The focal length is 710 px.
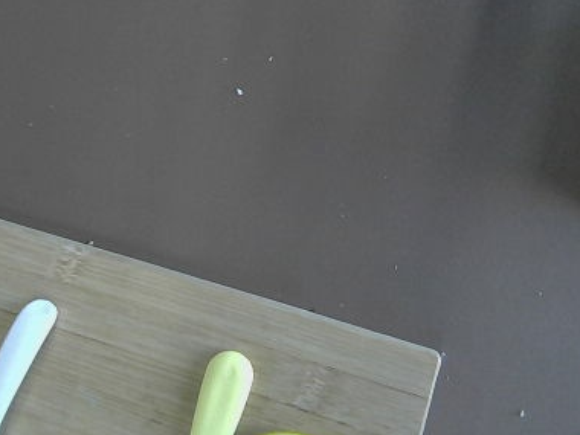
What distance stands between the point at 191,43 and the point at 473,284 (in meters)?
0.189

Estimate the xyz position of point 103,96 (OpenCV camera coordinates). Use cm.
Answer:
(-10.0, -6.5, 37.5)

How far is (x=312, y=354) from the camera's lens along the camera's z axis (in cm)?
33.3

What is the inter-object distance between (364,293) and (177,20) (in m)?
0.173

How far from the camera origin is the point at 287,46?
361mm

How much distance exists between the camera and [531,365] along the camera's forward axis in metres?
0.335

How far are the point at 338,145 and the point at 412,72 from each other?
0.052 meters

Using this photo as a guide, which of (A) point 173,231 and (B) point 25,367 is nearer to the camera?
(B) point 25,367

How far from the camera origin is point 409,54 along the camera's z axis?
351 millimetres

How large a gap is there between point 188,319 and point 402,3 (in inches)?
7.48

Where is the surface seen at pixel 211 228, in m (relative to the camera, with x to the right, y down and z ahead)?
(-0.040, 0.005, 0.361)

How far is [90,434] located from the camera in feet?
1.134

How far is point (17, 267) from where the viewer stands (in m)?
0.357

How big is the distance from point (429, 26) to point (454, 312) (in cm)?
14.1

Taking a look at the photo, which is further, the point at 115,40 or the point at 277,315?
the point at 115,40

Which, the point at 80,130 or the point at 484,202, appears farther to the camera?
the point at 80,130

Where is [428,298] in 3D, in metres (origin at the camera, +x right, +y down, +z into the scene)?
(0.066, 0.039, 0.343)

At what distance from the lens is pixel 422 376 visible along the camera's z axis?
32.6 cm

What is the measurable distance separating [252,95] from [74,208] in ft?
0.368

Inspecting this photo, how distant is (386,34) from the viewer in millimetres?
354

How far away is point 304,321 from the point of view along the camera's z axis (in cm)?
33.5
